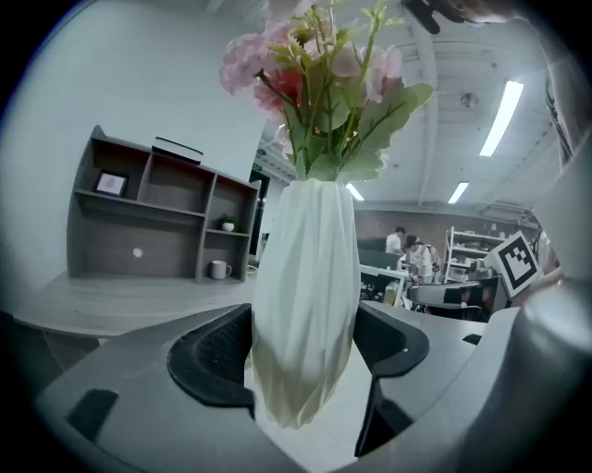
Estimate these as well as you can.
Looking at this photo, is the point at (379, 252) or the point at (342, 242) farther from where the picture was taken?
The point at (379, 252).
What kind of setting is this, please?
An indoor office or workshop space
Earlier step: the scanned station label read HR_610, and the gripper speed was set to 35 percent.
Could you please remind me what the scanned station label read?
HR_610
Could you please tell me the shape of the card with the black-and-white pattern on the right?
The patterned card is square.
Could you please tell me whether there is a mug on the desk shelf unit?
Yes, there is a mug in the lower right part of the shelf unit.
